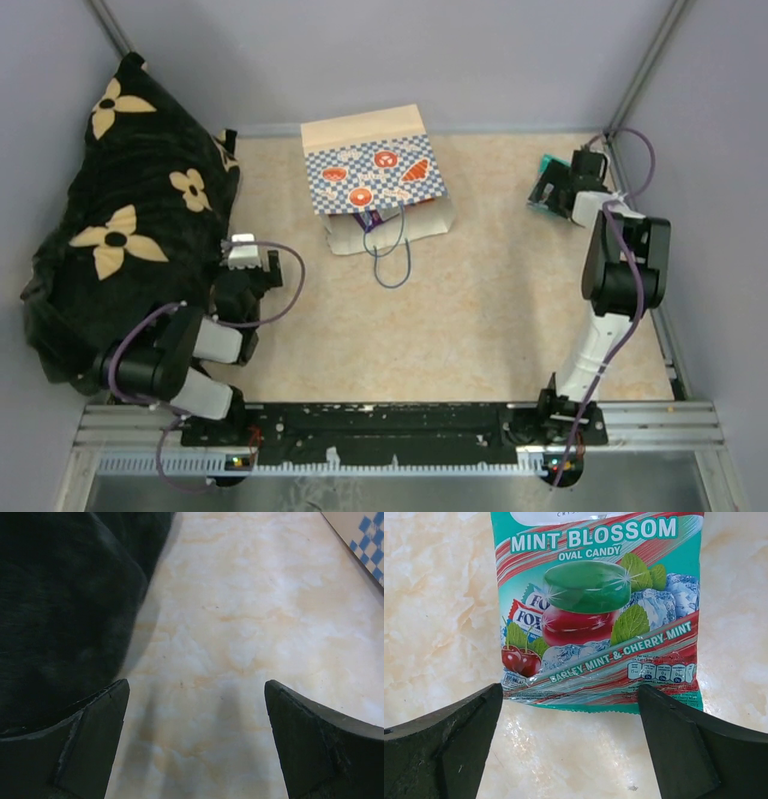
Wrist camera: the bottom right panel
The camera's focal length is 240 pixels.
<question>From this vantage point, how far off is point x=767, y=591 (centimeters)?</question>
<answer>Around 13.6 cm.</answer>
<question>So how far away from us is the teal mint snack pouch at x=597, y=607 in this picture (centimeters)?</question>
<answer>Around 13.2 cm.</answer>
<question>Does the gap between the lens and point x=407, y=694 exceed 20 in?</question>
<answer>No.</answer>
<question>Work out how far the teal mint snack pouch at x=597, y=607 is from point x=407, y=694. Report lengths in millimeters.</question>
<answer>Around 185 mm.</answer>
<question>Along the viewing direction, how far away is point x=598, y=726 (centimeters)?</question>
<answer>Around 16.9 cm.</answer>
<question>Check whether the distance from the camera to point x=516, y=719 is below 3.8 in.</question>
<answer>No.</answer>
